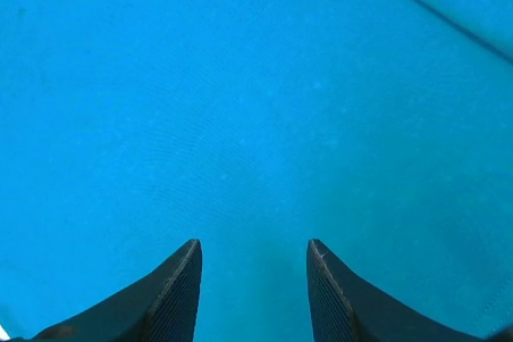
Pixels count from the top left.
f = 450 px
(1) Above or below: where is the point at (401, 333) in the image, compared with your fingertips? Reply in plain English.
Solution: The point at (401, 333) appears below the fingertips in the image.
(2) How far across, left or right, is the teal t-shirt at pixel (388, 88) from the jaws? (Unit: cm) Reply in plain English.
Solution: Looks like 5.9 centimetres to the right.
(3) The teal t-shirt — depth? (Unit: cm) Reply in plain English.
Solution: 19.7 centimetres or so.
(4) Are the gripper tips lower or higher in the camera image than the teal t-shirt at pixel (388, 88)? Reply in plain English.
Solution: In the camera image, the gripper tips appear lower than the teal t-shirt at pixel (388, 88).
